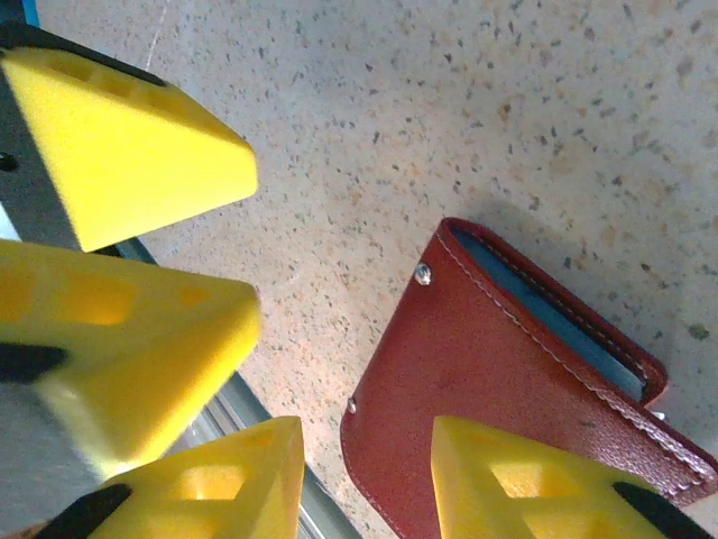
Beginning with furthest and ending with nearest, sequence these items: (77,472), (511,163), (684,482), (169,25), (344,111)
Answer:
(169,25) → (344,111) → (511,163) → (684,482) → (77,472)

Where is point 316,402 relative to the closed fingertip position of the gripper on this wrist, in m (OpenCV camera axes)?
(-0.024, 0.031, 0.130)

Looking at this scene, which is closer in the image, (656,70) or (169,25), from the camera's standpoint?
(656,70)

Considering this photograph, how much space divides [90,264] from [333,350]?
0.137m

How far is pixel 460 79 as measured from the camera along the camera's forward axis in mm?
120

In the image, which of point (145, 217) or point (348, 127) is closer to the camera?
point (145, 217)

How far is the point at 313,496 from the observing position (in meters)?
0.250

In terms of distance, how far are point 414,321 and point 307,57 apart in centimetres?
10.4

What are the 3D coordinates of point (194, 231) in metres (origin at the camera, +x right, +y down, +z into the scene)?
(-0.105, -0.027, 0.278)

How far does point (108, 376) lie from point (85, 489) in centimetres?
2.7

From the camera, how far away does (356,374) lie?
0.192 meters

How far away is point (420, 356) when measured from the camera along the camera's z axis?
0.135 meters

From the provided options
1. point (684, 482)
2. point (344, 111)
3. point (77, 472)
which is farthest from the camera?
point (344, 111)

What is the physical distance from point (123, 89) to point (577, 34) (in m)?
0.114

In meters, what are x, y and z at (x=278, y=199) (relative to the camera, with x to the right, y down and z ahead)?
(-0.037, -0.034, 0.199)

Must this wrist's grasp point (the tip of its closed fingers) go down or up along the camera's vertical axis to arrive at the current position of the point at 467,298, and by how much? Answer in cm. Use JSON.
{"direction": "up", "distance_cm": 2.8}

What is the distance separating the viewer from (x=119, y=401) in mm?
65

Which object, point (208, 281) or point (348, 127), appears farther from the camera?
point (348, 127)

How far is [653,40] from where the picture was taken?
8.7cm

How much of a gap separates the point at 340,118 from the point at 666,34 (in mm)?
99

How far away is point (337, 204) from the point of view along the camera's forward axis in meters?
0.172

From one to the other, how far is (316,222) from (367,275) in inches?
1.32

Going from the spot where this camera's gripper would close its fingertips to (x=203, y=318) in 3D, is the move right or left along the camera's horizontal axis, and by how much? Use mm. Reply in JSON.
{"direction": "left", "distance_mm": 28}

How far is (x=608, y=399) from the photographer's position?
0.316 ft

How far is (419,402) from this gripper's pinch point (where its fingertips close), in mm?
50

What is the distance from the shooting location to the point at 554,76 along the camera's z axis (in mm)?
102

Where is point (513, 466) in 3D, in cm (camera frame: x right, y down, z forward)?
(2.5, 3.1, 7.0)
